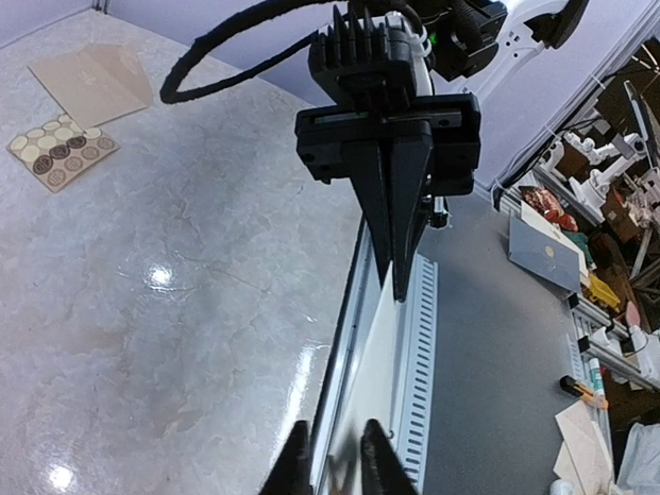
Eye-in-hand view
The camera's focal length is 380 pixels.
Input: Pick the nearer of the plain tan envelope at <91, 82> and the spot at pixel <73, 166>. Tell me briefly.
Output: The spot at pixel <73, 166>.
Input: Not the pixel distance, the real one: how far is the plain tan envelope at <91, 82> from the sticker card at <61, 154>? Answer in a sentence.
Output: I get 17.6 cm.
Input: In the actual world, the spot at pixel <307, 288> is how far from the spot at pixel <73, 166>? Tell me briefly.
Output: Around 31.5 cm.
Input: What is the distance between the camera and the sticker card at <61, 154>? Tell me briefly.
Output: Maybe 36.2 cm.
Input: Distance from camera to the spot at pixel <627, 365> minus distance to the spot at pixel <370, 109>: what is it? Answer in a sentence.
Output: The spot at pixel <627, 365> sits 45.9 cm further back.
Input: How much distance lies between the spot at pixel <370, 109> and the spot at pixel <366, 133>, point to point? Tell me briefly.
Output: Somewhere around 1.2 cm.
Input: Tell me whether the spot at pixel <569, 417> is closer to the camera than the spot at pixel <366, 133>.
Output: Nope
